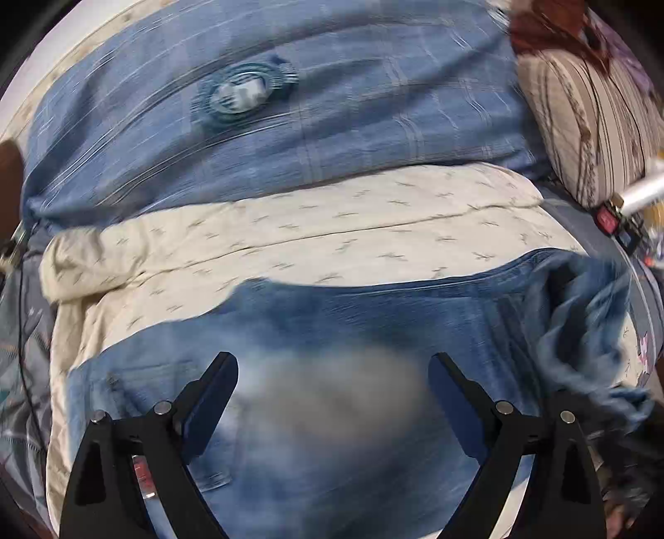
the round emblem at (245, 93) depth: 0.26 metres.
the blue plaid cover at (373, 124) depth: 0.32 metres.
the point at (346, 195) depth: 0.33 metres.
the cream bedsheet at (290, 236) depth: 0.30 metres.
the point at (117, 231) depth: 0.29 metres.
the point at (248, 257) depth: 0.29 metres.
